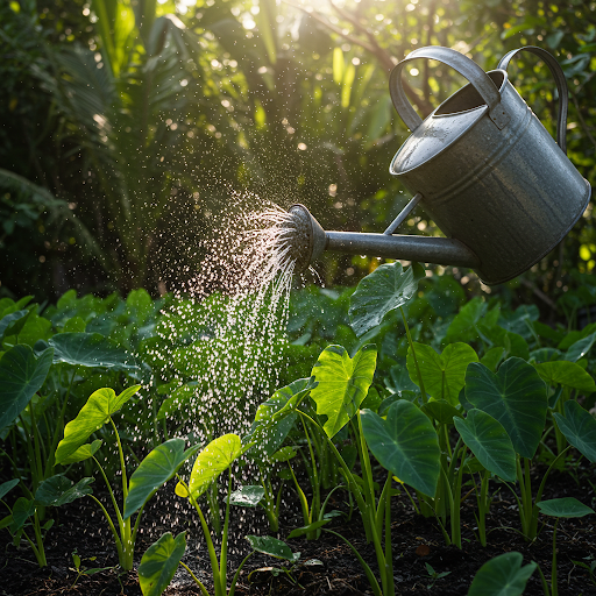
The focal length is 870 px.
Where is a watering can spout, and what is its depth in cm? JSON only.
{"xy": [369, 245], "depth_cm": 141.5}
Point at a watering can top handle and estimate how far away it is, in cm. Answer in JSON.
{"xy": [458, 66], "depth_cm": 138.2}
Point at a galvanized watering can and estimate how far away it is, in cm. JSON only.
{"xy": [472, 177], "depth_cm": 142.0}
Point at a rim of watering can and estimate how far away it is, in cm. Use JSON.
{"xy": [460, 134], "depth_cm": 139.2}
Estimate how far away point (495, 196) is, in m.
1.434
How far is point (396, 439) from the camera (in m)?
1.192
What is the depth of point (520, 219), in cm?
144.9
